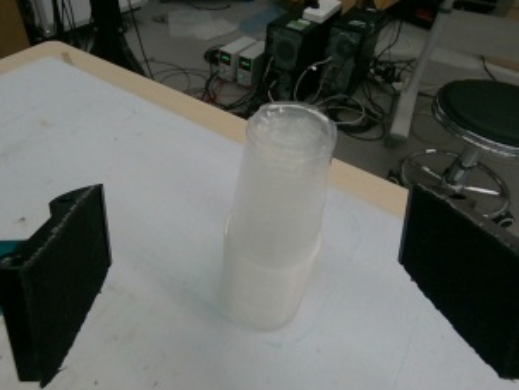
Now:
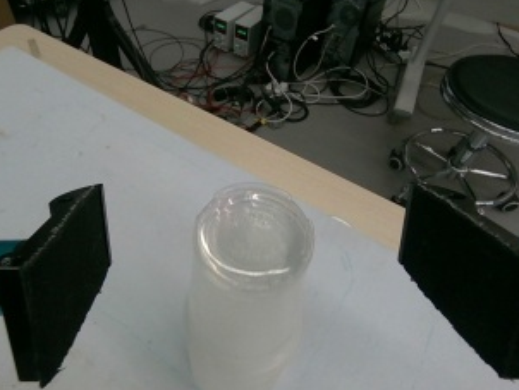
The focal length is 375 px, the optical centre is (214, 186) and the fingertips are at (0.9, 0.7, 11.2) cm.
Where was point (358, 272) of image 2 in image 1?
[365, 231]
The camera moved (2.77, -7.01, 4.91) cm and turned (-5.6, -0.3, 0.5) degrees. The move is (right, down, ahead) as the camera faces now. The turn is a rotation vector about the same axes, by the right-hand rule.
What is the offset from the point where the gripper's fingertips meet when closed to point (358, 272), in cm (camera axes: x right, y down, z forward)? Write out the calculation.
Match in image 1: (365, 231)
Lens distortion: small
Without the rotation = (365, 231) rotated by (5.6, 0.3, -0.5) degrees = (366, 193)
Parallax in y = 193 − 272 = -79 px
Pixels from centre = 193 − 186 = 7 px
Depth = (focal length × move down − pixels from centre × move ahead) / parallax = (375 × (-7.01) − 7 × 4.91) / (-79) = (-2628.75 − 34.37) / (-79) = -2663.12 / (-79) = 33.7 cm
Right of the camera = (x − centre x) × depth / focal length = (358 − 214) × 33.7 / 375 = 12.9 cm
Down from the camera = (y − centre y) × depth / focal length = (272 − 186) × 33.7 / 375 = 7.7 cm
Offset = (right, down, depth) − fingertips = (12.9, 7.7, 33.7) − (0.9, 0.7, 11.2) = (12.0, 7.0, 22.5) cm
Is that point where the fingertips would close? no
